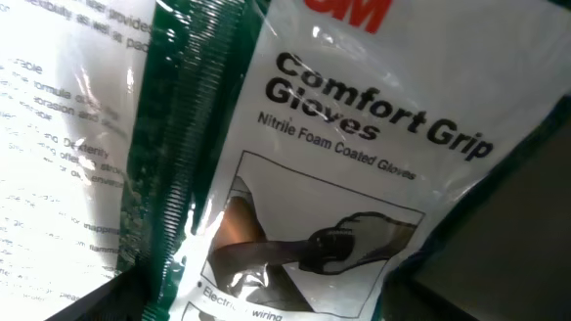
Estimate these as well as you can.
The lateral and vertical move bringing the gripper in line with the packet at (361, 115) is 2.5 cm right and 5.2 cm up.
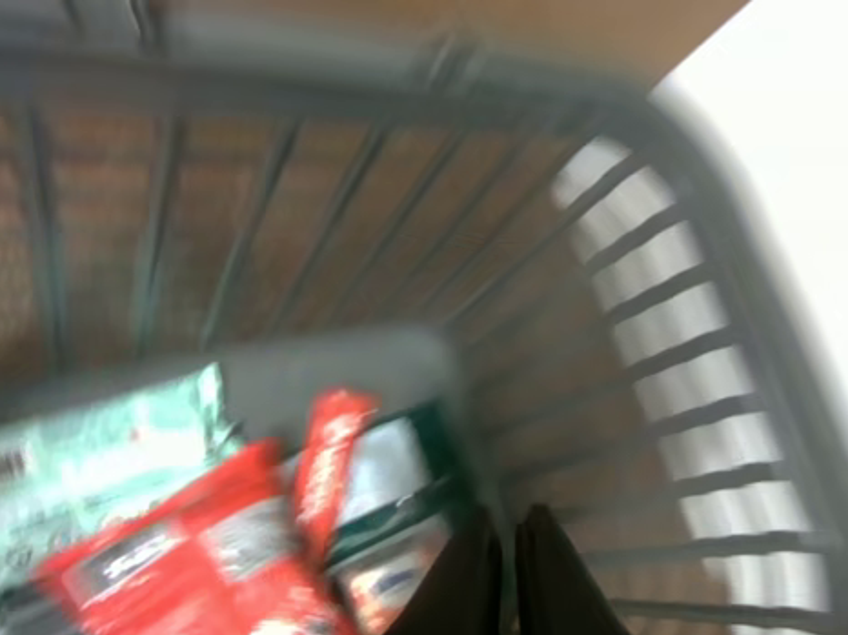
The lateral and vertical move bringing the gripper in line with the grey basket at (221, 184) is 10.7 cm left and 2.3 cm up.
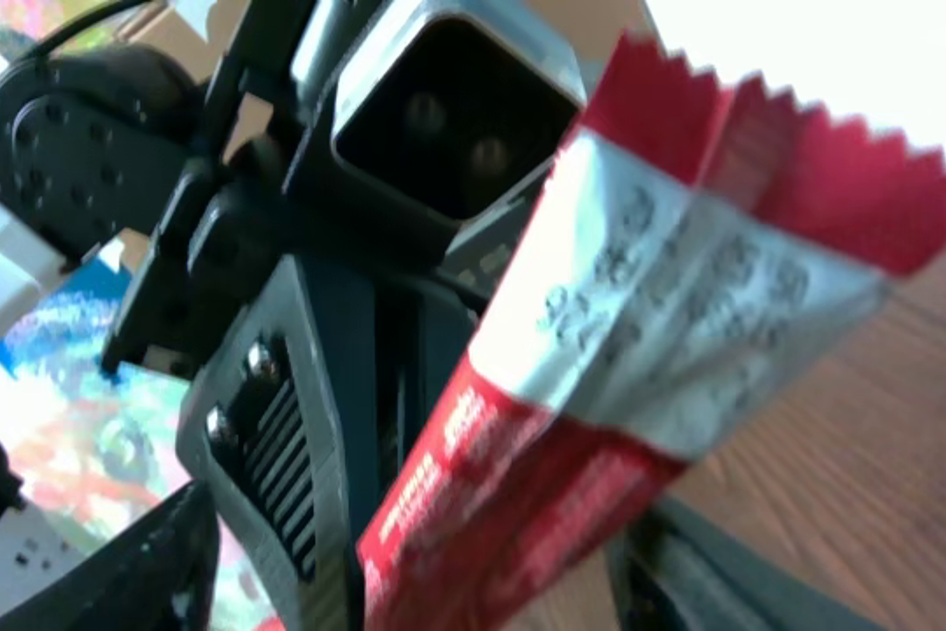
The lateral and vertical move bringing the gripper in line with the bigger packet at (736, 218) is 2.9 cm right and 5.9 cm up.
